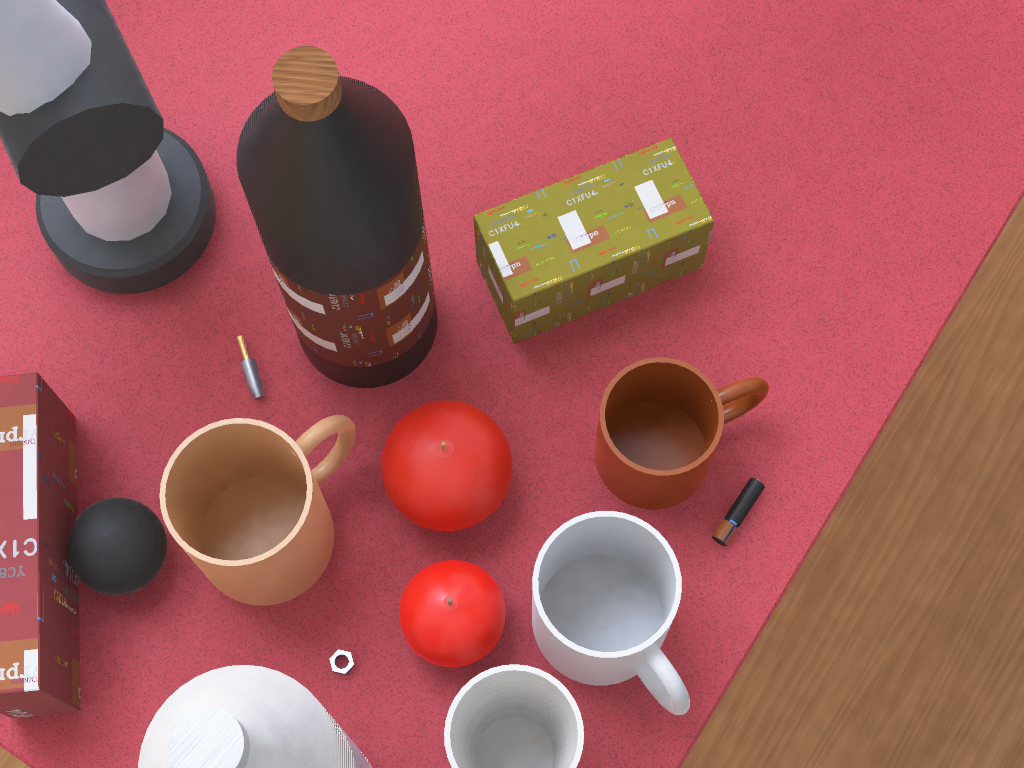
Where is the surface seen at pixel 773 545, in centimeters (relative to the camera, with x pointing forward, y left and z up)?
(99.1, -15.6, -9.7)

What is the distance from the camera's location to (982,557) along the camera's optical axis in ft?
5.627

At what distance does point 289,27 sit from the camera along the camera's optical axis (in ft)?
3.632

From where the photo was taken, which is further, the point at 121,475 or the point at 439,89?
the point at 439,89

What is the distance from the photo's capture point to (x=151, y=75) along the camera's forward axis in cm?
109.6

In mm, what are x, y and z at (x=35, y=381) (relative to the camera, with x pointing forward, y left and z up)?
(936, 269, 1)

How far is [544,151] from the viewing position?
3.530ft

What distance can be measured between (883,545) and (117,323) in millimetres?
952

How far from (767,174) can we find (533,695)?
0.380 metres

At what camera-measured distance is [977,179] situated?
1067 millimetres

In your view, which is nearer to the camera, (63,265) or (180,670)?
(180,670)

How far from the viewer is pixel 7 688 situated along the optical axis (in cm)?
88.1

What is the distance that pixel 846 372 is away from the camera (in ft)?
3.365

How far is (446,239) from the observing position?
105.7cm

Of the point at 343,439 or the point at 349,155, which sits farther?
the point at 343,439

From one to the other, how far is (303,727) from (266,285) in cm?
40.3

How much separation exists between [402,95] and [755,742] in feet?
2.786
